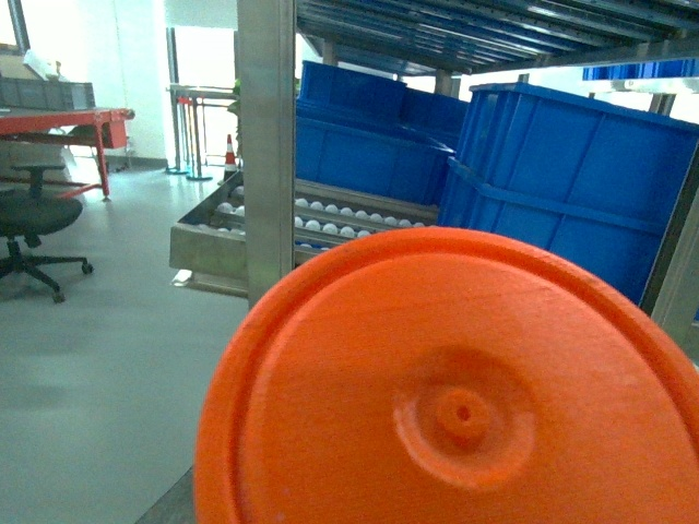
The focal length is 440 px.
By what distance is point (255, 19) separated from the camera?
51.1 cm

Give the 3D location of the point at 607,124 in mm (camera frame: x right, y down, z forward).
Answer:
(392, -231, 679)

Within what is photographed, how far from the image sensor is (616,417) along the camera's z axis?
73mm

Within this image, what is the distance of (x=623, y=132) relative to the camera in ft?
2.24

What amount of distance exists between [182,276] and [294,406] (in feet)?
2.37

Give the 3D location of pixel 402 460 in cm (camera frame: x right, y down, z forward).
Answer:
(0.7, 3.0, 6.9)

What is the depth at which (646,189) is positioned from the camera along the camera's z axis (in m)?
0.71

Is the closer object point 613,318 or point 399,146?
point 613,318

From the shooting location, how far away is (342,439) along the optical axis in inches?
2.78

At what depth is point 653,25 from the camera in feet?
2.14

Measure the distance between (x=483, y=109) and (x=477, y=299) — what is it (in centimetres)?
84.4

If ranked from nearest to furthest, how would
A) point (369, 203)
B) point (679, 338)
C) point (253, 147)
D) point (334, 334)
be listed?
point (334, 334)
point (253, 147)
point (679, 338)
point (369, 203)

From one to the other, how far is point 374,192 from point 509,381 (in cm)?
115.2

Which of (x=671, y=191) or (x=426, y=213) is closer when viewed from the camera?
(x=671, y=191)

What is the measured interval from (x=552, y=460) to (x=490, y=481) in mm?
11

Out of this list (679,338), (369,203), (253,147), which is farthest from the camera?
(369,203)

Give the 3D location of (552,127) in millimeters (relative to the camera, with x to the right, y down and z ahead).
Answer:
(306, -229, 683)

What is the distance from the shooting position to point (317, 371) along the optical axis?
76 millimetres

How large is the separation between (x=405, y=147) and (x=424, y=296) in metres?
1.13

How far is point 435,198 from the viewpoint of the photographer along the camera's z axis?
47.93 inches

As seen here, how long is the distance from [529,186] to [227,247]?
0.49 meters

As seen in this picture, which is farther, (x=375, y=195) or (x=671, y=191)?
(x=375, y=195)

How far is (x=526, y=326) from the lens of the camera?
0.262 feet
